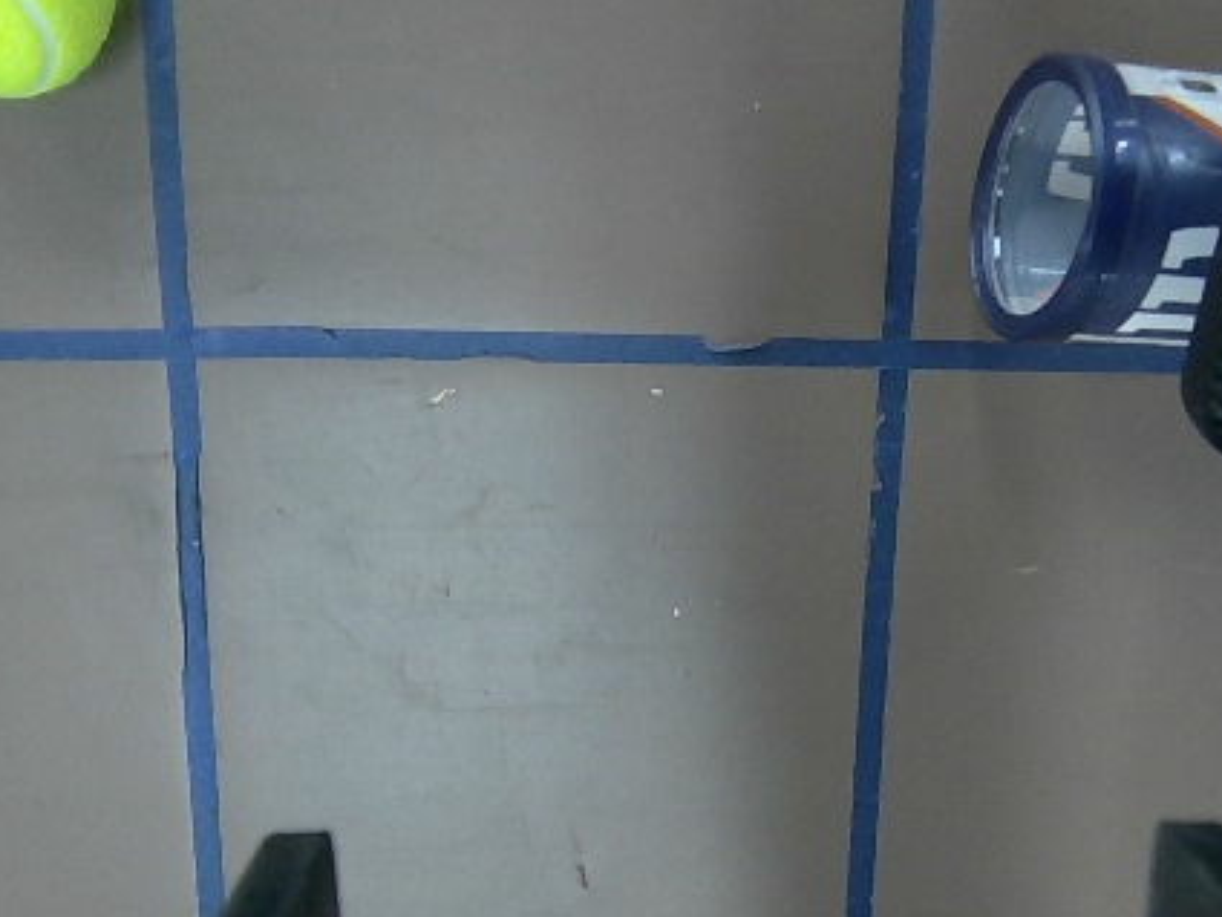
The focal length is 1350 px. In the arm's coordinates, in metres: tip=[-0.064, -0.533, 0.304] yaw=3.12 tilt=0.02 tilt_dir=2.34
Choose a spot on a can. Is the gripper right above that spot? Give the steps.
Can: at (1105, 180)
Spot straight below the gripper: (690, 445)
Offset right in the picture ≈ 0.105 m
Offset up in the picture ≈ 0.081 m
Picture right, in the arm's axes = (cos(yaw), sin(yaw)) = (cos(3.12), sin(3.12)) = (-1.000, 0.022)
Picture up, in the arm's axes = (-sin(yaw), cos(yaw)) = (-0.022, -1.000)
Move = offset right · picture right + offset up · picture up = 0.105 · (-1.000, 0.022) + 0.081 · (-0.022, -1.000) = (-0.107, -0.079) m
Goal = tip + move = (-0.064, -0.533) + (-0.107, -0.079) = (-0.171, -0.612) m
Distance to move = √((-0.107)² + (-0.079)²) = 0.133 m
Lined up (within 0.02 m)? 0.133 ≥ 0.02, so no
